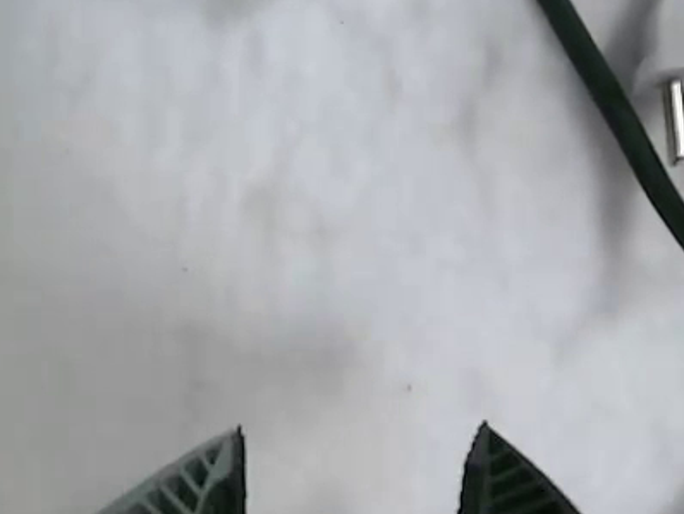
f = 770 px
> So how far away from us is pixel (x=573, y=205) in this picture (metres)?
0.151 metres
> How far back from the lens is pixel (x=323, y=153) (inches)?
6.1 inches
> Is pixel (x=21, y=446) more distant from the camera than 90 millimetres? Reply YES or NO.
YES
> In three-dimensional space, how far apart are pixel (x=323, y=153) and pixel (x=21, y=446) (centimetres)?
8.9 centimetres
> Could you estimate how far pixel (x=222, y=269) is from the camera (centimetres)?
15.7 centimetres
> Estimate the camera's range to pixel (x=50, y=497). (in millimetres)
159 millimetres
